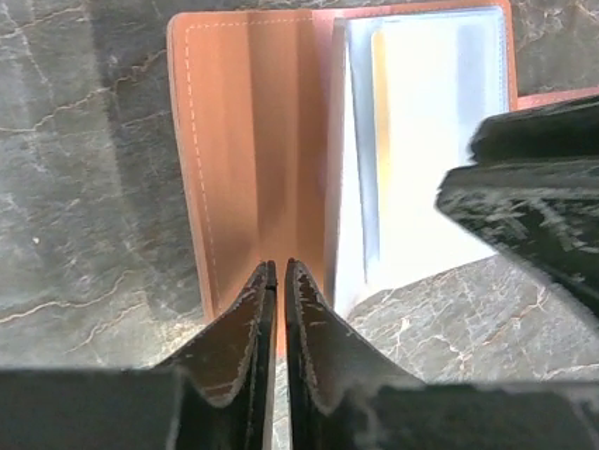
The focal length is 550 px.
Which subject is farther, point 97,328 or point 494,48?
point 494,48

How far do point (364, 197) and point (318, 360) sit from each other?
0.117 metres

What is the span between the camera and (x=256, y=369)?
0.080 metres

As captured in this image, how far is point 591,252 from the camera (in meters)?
0.112

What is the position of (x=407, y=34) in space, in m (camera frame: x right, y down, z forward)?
(0.037, -0.066, 0.189)

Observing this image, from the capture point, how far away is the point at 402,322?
22.9 centimetres

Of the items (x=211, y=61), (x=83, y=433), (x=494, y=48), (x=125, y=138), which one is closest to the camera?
(x=83, y=433)

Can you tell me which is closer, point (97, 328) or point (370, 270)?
point (97, 328)

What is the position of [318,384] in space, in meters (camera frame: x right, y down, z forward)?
(0.002, 0.021, 0.073)

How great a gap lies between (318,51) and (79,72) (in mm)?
72

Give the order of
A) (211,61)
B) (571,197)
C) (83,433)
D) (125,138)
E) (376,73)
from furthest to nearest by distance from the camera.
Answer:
(376,73)
(125,138)
(211,61)
(571,197)
(83,433)

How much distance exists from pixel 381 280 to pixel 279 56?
9.4cm

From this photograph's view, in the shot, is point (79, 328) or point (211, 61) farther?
point (79, 328)

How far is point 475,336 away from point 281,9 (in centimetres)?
16.7

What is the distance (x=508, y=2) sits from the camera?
21.7cm

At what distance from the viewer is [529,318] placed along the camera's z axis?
27.0 centimetres

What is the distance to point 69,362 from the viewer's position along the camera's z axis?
165mm

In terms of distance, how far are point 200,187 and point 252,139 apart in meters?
0.022

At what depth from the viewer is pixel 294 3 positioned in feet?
0.577

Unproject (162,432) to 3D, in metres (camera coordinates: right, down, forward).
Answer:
(-0.008, 0.012, 0.032)

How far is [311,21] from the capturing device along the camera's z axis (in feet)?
0.554

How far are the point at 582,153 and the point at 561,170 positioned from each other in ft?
0.070

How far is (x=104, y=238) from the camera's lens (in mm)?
162
